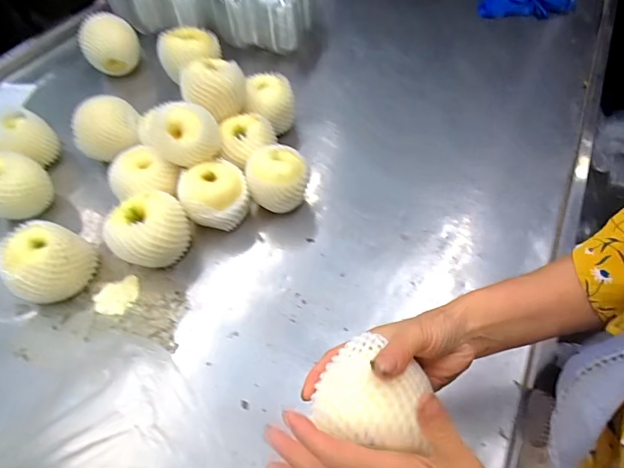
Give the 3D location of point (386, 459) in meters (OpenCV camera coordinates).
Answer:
(0.047, 0.143, 0.261)

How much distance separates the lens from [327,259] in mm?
600

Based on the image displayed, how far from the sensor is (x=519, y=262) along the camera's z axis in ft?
1.911

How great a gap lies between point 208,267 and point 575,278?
46.2cm

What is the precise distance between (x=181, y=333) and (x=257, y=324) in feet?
0.317

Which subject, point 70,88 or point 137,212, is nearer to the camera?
point 137,212

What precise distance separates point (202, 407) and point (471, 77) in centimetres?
84.4

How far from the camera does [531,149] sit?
0.734m

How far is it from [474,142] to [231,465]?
0.650 m

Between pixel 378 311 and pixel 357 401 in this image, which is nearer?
pixel 357 401

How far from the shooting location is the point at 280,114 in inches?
28.68

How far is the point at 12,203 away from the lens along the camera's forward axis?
63.9 cm

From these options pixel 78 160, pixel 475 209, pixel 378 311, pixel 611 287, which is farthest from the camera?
pixel 78 160

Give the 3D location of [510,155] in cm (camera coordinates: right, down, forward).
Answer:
(36.3, -14.3, 73.1)

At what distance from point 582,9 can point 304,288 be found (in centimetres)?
97.5

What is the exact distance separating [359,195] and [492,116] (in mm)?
352

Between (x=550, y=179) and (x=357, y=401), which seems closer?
(x=357, y=401)

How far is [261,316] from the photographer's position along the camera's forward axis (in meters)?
0.560

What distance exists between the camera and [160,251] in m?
0.561

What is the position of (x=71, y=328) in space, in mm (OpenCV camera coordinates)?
(-310, 123, 573)

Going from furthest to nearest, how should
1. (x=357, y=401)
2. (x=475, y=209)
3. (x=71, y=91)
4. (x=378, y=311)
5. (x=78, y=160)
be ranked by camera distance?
(x=71, y=91), (x=78, y=160), (x=475, y=209), (x=378, y=311), (x=357, y=401)

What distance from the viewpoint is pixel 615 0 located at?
3.087ft

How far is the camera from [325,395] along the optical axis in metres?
0.296
